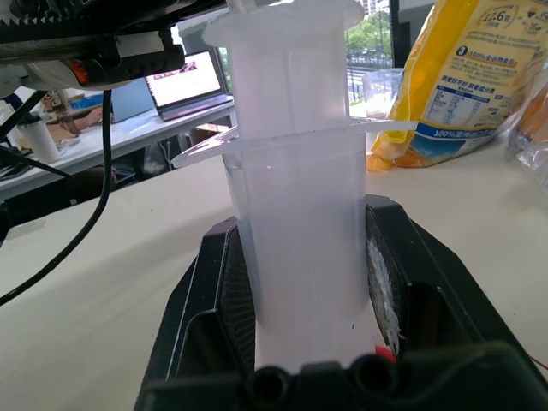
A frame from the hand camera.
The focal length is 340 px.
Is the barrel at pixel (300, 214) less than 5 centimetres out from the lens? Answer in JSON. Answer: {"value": false}
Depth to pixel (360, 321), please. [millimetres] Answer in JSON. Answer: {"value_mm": 89}
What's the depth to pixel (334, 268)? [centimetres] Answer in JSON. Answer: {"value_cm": 8.3}
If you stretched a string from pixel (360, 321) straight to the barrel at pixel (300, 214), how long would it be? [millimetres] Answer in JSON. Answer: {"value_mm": 35}
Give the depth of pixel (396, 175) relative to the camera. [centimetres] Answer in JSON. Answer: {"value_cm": 39.1}
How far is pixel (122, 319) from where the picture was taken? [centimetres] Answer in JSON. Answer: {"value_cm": 25.4}
